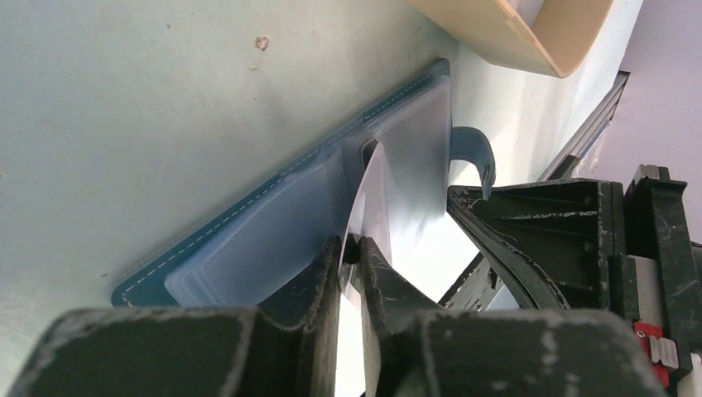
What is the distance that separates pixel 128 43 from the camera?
0.075 m

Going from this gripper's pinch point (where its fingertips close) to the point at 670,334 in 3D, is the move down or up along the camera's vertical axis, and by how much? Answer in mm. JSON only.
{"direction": "down", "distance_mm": 27}

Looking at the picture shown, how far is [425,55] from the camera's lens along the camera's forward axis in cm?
15.3

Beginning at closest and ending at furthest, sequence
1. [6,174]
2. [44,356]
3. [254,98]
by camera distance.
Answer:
[44,356], [6,174], [254,98]

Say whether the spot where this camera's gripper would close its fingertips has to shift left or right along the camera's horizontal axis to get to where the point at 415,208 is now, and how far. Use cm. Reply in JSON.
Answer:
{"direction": "right", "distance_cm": 3.5}

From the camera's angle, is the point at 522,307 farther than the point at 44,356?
Yes

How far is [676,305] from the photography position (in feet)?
0.399

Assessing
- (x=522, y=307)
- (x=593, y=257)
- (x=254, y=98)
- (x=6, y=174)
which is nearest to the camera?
(x=6, y=174)

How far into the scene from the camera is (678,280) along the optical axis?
0.127 metres

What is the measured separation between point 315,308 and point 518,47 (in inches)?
4.69

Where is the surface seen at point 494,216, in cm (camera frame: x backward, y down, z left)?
(-19.0, 0.9, -7.6)

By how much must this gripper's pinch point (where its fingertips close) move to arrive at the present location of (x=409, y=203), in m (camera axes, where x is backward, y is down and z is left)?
(-0.029, -0.016, -0.030)

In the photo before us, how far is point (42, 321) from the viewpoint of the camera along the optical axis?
0.084 metres

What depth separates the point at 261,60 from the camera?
9.9cm

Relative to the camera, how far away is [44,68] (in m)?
0.067

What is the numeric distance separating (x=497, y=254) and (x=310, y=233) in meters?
0.106

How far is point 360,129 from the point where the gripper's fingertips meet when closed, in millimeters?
47

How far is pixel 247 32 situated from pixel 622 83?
64.3 centimetres

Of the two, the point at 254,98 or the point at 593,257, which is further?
the point at 593,257

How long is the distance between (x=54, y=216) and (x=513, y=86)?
24.9 centimetres

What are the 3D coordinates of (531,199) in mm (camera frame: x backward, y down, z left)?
(-194, 0, -97)

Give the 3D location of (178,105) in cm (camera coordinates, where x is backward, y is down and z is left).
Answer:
(-8.7, -2.3, 4.3)

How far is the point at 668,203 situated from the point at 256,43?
0.173 m

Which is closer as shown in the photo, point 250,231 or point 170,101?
point 170,101

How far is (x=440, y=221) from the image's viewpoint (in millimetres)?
220

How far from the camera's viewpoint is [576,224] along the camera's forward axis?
6.74 inches

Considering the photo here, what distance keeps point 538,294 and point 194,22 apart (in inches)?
6.51
